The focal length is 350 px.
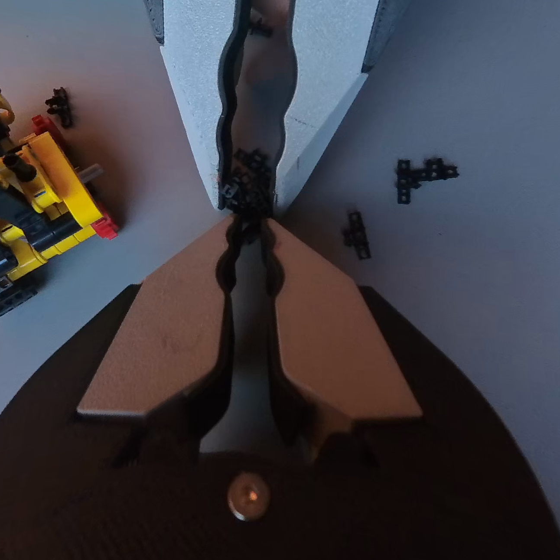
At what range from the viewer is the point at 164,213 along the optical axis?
5.96 inches

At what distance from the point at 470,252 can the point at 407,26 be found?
0.397ft

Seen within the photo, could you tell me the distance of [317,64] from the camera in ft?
0.35

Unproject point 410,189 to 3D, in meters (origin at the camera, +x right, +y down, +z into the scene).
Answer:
(0.058, -0.042, 0.162)

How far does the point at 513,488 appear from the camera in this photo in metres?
0.06

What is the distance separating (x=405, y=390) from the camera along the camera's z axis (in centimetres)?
7.3

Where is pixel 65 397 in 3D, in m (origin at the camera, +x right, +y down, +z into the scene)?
(-0.042, 0.022, 0.066)

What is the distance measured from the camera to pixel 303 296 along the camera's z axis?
93mm

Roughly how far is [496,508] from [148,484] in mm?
52

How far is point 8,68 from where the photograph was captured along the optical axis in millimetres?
156

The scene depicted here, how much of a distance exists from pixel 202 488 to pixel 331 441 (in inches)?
0.89

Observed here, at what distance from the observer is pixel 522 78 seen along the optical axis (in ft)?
0.58

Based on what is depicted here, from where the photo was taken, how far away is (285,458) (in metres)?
0.14

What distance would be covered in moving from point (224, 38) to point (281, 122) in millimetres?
32

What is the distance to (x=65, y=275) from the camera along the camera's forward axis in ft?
0.47

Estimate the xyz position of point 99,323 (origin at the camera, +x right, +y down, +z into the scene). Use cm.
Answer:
(-4.3, 1.0, 8.1)

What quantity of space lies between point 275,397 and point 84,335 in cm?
4.6
